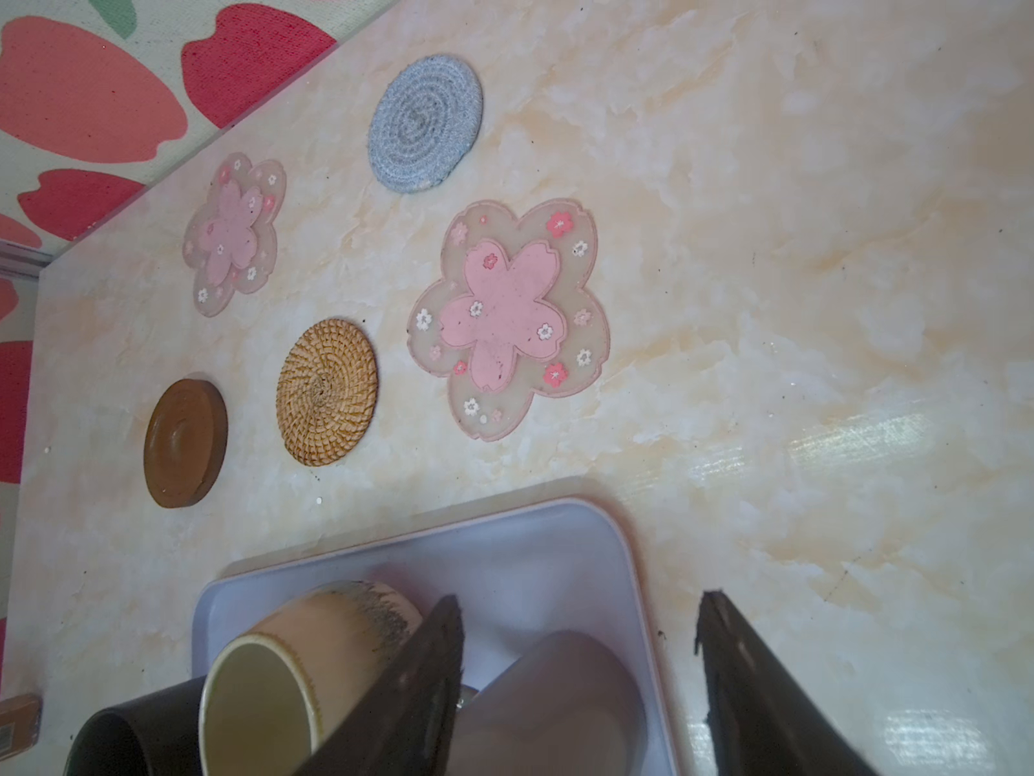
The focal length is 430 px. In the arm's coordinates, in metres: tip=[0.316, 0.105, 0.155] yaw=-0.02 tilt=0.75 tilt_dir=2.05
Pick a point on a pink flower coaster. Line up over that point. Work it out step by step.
Pink flower coaster: at (506, 330)
Going straight down, the gripper lands at: (690, 521)
Offset right in the image ≈ -0.111 m
Offset up in the image ≈ 0.108 m
Image right, in the arm's axes = (cos(yaw), sin(yaw)) = (cos(-0.02), sin(-0.02)) = (1.000, -0.020)
Image up, in the arm's axes = (-sin(yaw), cos(yaw)) = (0.020, 1.000)
Move = offset right × image right + offset up × image up = -0.111 × (1.000, -0.020) + 0.108 × (0.020, 1.000) = (-0.109, 0.110) m
Target = tip + move = (0.316, 0.105) + (-0.109, 0.110) = (0.207, 0.215) m
Length of the move = √((-0.109)² + 0.110²) = 0.155 m
Lined up already (within 0.02 m)? 0.155 ≥ 0.02, so no
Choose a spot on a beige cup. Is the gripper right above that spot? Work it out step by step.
Beige cup: at (309, 674)
Going straight down, the gripper lands at: (690, 521)
Offset right in the image ≈ -0.159 m
Offset up in the image ≈ -0.059 m
Image right, in the arm's axes = (cos(yaw), sin(yaw)) = (cos(-0.02), sin(-0.02)) = (1.000, -0.020)
Image up, in the arm's axes = (-sin(yaw), cos(yaw)) = (0.020, 1.000)
Move = offset right × image right + offset up × image up = -0.159 × (1.000, -0.020) + (-0.059) × (0.020, 1.000) = (-0.160, -0.056) m
Target = tip + move = (0.316, 0.105) + (-0.160, -0.056) = (0.156, 0.049) m
Length of the move = √((-0.160)² + (-0.056)²) = 0.170 m
Lined up (within 0.02 m)? 0.170 ≥ 0.02, so no
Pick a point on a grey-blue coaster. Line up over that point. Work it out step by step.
Grey-blue coaster: at (429, 111)
Going straight down, the gripper lands at: (690, 521)
Offset right in the image ≈ -0.181 m
Offset up in the image ≈ 0.275 m
Image right, in the arm's axes = (cos(yaw), sin(yaw)) = (cos(-0.02), sin(-0.02)) = (1.000, -0.020)
Image up, in the arm's axes = (-sin(yaw), cos(yaw)) = (0.020, 1.000)
Move = offset right × image right + offset up × image up = -0.181 × (1.000, -0.020) + 0.275 × (0.020, 1.000) = (-0.175, 0.279) m
Target = tip + move = (0.316, 0.105) + (-0.175, 0.279) = (0.141, 0.384) m
Length of the move = √((-0.175)² + 0.279²) = 0.329 m
Lined up already (within 0.02 m)? 0.329 ≥ 0.02, so no
